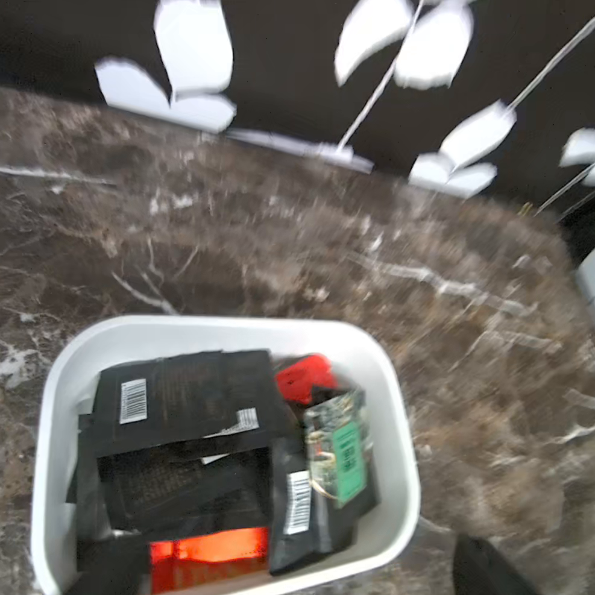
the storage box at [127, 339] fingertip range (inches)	9
